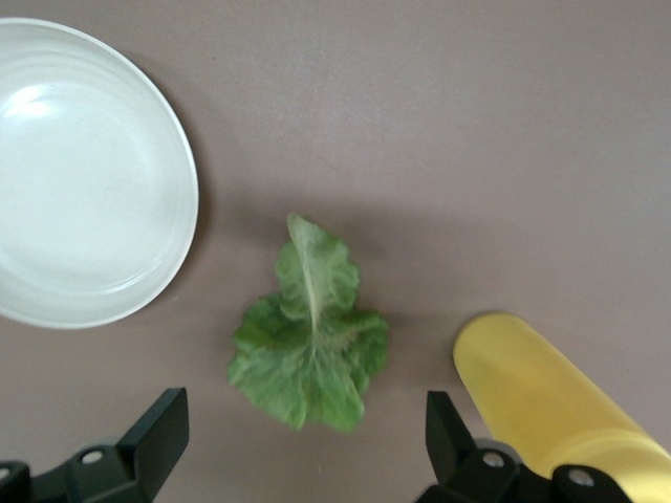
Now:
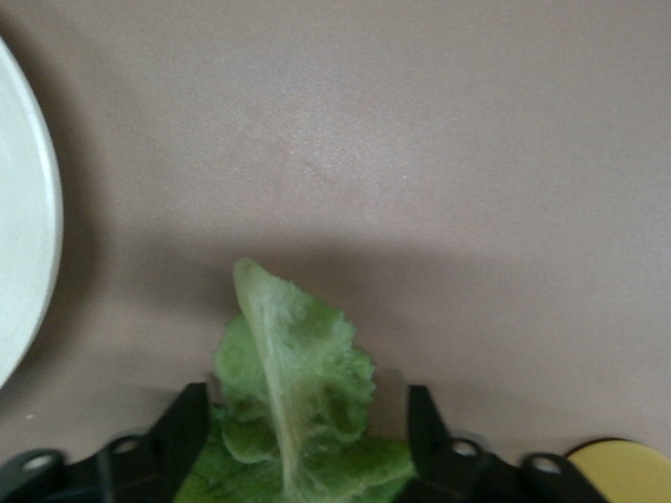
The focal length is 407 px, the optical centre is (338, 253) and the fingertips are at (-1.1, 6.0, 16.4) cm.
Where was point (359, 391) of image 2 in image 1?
[351, 282]
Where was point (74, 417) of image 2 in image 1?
[199, 299]
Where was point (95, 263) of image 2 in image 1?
[207, 214]
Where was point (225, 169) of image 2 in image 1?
[277, 163]
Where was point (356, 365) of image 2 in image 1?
[350, 268]
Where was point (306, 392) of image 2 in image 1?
[323, 281]
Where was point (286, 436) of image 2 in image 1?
[313, 302]
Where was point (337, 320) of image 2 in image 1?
[338, 243]
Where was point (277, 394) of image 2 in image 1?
[309, 280]
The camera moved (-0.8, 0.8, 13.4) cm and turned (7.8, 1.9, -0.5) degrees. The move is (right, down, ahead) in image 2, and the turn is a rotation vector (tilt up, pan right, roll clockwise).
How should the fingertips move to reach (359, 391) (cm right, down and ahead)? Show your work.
In image 1: (351, 282)
Lens distortion: small
Corrected for the turn = (351, 282) rotated by (-7.8, -1.9, 0.5) degrees = (337, 339)
Disparity in y = 339 − 391 = -52 px
Pixels from centre = 339 − 253 = 86 px
Depth = (focal length × move down − pixels from centre × move ahead) / disparity = (407 × 0.8 − 86 × 13.4) / (-52) = (325.6 − 1152.4) / (-52) = -826.8 / (-52) = 15.9 cm
Right of the camera = (x − centre x) × depth / focal length = (359 − 338) × 15.9 / 407 = 0.8 cm
Down from the camera = (y − centre y) × depth / focal length = (391 − 253) × 15.9 / 407 = 5.4 cm
Offset = (right, down, depth) − fingertips = (0.8, 5.4, 15.9) − (-1.1, 6.0, 16.4) = (1.9, -0.6, -0.5) cm
Between the fingers? yes
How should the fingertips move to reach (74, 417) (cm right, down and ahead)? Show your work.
In image 1: (199, 299)
Lens distortion: small
Corrected for the turn = (199, 299) rotated by (-7.8, -1.9, 0.5) degrees = (179, 356)
Disparity in x = 179 − 74 = 105 px
Pixels from centre = 179 − 338 = -159 px
Depth = (focal length × move right − pixels from centre × move ahead) / disparity = (407 × (-0.8) − (-159) × 13.4) / 105 = (-325.6 − (-2130.6)) / 105 = 1805 / 105 = 17.2 cm
Right of the camera ≈ -11.3 cm
Down from the camera ≈ 7.0 cm
Offset = (right, down, depth) − fingertips = (-11.3, 7.0, 17.2) − (-1.1, 6.0, 16.4) = (-10.2, 1.0, 0.8) cm
Between the fingers? no
